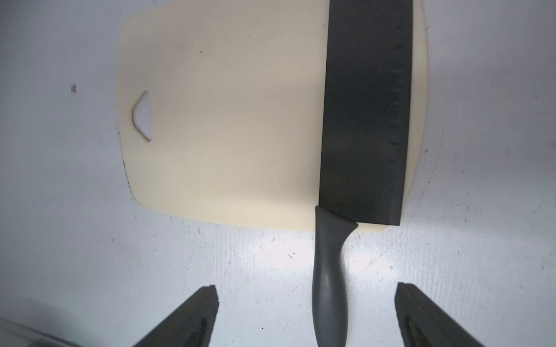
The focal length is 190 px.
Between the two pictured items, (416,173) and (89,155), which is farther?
(89,155)

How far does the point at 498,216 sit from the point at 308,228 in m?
0.134

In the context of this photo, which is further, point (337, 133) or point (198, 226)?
point (198, 226)

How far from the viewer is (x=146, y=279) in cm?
22.6

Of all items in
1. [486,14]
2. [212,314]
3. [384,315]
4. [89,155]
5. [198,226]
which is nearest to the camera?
[212,314]

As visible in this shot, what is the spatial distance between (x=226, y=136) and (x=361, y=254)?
0.153m

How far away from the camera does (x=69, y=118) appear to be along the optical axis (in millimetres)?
231

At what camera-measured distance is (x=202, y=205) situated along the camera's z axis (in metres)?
0.195

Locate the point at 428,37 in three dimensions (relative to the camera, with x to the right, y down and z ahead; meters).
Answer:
(0.104, -0.091, 0.136)

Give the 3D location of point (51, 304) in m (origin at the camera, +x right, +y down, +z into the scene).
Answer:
(-0.327, 0.171, 0.277)

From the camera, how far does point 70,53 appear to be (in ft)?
0.720

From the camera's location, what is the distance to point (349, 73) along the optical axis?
146 mm

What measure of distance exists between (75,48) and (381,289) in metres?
0.387

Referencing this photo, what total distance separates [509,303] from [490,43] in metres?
0.171

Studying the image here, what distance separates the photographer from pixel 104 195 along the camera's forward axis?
0.230 meters

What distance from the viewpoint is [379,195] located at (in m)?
0.147

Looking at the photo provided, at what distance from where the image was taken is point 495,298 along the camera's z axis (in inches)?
5.59

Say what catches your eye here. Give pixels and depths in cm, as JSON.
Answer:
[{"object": "black knife", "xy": [365, 114], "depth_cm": 14.5}, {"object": "cream cutting board", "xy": [225, 129], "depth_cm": 18.1}]
